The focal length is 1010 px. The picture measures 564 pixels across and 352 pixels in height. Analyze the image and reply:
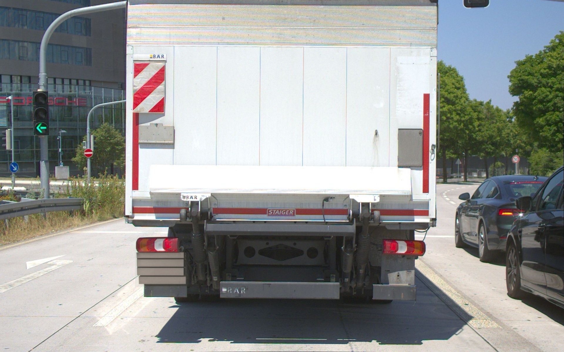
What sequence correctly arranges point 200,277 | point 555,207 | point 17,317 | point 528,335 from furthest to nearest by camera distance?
1. point 555,207
2. point 17,317
3. point 528,335
4. point 200,277

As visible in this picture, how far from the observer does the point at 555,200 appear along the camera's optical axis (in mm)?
10696

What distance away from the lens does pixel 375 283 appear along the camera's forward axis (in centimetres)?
846

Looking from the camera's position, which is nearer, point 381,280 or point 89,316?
point 381,280

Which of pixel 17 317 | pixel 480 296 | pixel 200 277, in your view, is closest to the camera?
pixel 200 277

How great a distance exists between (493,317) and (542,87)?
63.2m

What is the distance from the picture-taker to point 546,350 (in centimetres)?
845

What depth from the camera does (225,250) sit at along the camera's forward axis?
33.5 ft

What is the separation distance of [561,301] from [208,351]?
461 centimetres

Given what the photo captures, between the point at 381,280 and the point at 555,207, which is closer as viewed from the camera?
the point at 381,280

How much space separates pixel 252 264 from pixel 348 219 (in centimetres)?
100

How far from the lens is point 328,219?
313 inches

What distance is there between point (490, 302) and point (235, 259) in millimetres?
4109

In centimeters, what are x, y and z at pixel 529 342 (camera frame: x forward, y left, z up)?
(879, -218, -148)

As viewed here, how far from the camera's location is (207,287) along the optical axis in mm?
8446

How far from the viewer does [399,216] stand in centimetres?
794

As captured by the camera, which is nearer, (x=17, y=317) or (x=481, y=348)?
(x=481, y=348)

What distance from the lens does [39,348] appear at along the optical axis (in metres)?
8.34

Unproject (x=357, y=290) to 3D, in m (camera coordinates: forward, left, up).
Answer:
(8.34, -0.64, -0.97)

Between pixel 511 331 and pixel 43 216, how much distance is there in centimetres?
1647

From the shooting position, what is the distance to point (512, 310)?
10719 mm

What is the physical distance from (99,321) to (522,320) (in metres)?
4.19

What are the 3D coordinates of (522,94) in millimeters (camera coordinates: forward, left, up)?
(73159, -17593, 5679)
